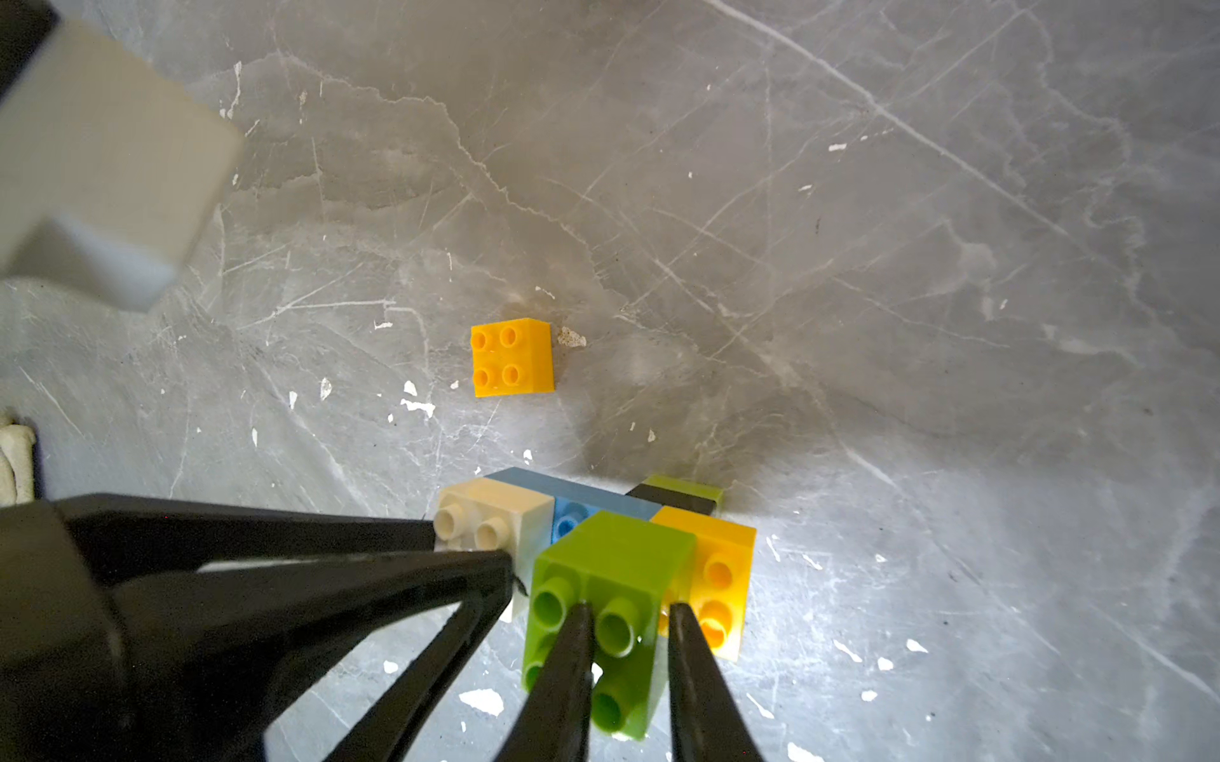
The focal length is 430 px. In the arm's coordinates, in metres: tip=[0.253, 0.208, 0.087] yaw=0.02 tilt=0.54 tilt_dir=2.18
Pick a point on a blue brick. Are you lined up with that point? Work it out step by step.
Blue brick: at (578, 498)
Going straight down, the gripper lands at: (629, 624)
Gap right in the image ≈ -0.028 m
Gap up in the image ≈ 0.016 m
Image right, in the arm's axes = (cos(yaw), sin(yaw)) = (cos(0.02), sin(0.02)) = (1.000, 0.020)
Image up, in the arm's axes = (-sin(yaw), cos(yaw)) = (-0.020, 1.000)
Move = gap right * image right + gap up * image up = -0.028 * (1.000, 0.020) + 0.016 * (-0.020, 1.000) = (-0.028, 0.015) m
Goal = tip + move = (0.253, 0.208) + (-0.028, 0.015) = (0.225, 0.223) m
Length of the move = sqrt((-0.028)^2 + 0.015^2) = 0.032 m
Lined up (within 0.02 m)? 0.032 >= 0.02, so no
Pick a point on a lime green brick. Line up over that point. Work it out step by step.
Lime green brick: at (667, 482)
Going straight down, the gripper lands at: (629, 624)
Gap right in the image ≈ -0.009 m, ignoring height (the point only appears right of the landing spot because of the viewpoint)
Gap up in the image ≈ 0.011 m
Image right, in the arm's axes = (cos(yaw), sin(yaw)) = (cos(0.02), sin(0.02)) = (1.000, 0.020)
Image up, in the arm's axes = (-sin(yaw), cos(yaw)) = (-0.020, 1.000)
Move = gap right * image right + gap up * image up = -0.009 * (1.000, 0.020) + 0.011 * (-0.020, 1.000) = (-0.009, 0.011) m
Goal = tip + move = (0.253, 0.208) + (-0.009, 0.011) = (0.244, 0.219) m
Length of the move = sqrt((-0.009)^2 + 0.011^2) = 0.014 m
Lined up before the move (within 0.02 m)? 0.014 < 0.02, so yes
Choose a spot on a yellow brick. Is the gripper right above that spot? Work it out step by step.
Yellow brick: at (515, 369)
Going straight down, the gripper lands at: (629, 624)
Gap right in the image ≈ -0.072 m
Gap up in the image ≈ 0.053 m
Image right, in the arm's axes = (cos(yaw), sin(yaw)) = (cos(0.02), sin(0.02)) = (1.000, 0.020)
Image up, in the arm's axes = (-sin(yaw), cos(yaw)) = (-0.020, 1.000)
Move = gap right * image right + gap up * image up = -0.072 * (1.000, 0.020) + 0.053 * (-0.020, 1.000) = (-0.073, 0.052) m
Goal = tip + move = (0.253, 0.208) + (-0.073, 0.052) = (0.180, 0.260) m
Length of the move = sqrt((-0.073)^2 + 0.052^2) = 0.090 m
Lined up (within 0.02 m)? 0.090 >= 0.02, so no
